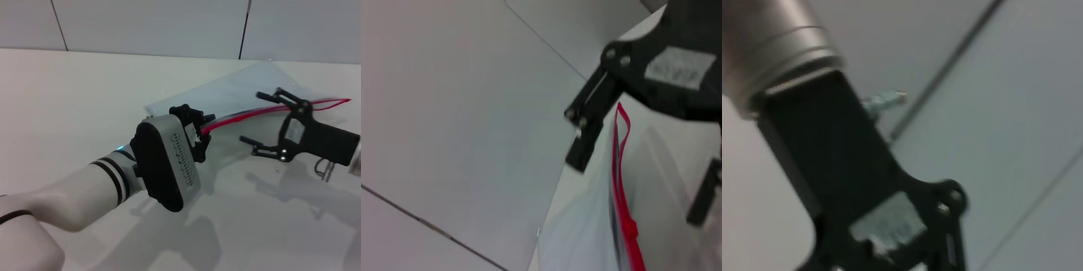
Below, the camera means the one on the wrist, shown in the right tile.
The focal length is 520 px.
How far back from the lens is point (996, 230)? I need it in inches. Round it. Answer in a sentence.
The estimated depth of point (996, 230) from the camera is 14 inches.

Point (824, 244) or point (973, 10), farther from camera? Answer in a sentence.
Given point (824, 244) and point (973, 10), the farther one from the lens is point (973, 10).

Compare the depth of point (1040, 66) and point (769, 44); which is closer to the camera? Answer in a sentence.
In the comparison between point (1040, 66) and point (769, 44), the closer to the camera is point (769, 44).

is point (922, 78) further away than 27 inches from cam
Answer yes or no.
no

What's the distance to point (1074, 187) from the camera position? I need it in inches. Round it. Answer in a sentence.
Looking through the camera, point (1074, 187) is about 13 inches away.

